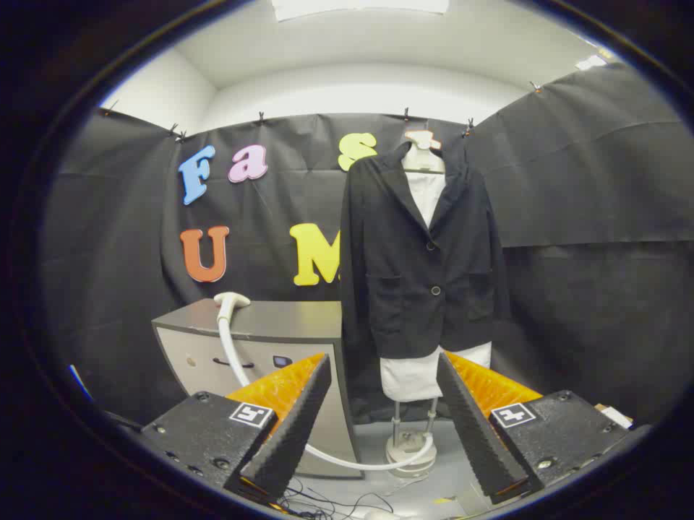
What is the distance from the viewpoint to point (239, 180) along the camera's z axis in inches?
38.77

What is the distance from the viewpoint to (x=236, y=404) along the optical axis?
0.072 m

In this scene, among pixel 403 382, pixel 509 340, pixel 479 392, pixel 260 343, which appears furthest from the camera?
pixel 509 340

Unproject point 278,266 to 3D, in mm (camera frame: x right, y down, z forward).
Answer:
(-312, 34, 1027)

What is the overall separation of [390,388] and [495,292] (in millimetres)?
441

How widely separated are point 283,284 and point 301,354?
623 millimetres

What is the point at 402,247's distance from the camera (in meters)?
0.554

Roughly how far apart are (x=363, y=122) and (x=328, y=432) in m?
1.467

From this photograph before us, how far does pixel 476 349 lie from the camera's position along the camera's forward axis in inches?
20.98

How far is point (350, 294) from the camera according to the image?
22.92 inches

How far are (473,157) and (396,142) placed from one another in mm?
411

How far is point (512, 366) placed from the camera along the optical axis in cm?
71.7

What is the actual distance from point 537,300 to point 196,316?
1114 millimetres

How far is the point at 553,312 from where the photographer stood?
54.5 centimetres

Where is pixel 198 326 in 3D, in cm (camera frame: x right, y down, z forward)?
(-36.8, 17.4, 45.2)

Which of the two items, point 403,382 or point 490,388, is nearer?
point 490,388

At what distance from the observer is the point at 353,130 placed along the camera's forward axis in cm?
100.4

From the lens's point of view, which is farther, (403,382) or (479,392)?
(403,382)

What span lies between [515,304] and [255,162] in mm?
1382

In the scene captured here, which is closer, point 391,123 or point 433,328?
point 433,328

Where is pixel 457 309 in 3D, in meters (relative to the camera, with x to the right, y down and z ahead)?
(0.280, 0.147, 0.535)

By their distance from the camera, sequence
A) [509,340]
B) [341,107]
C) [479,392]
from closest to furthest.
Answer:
[479,392], [509,340], [341,107]

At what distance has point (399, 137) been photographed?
1.028m
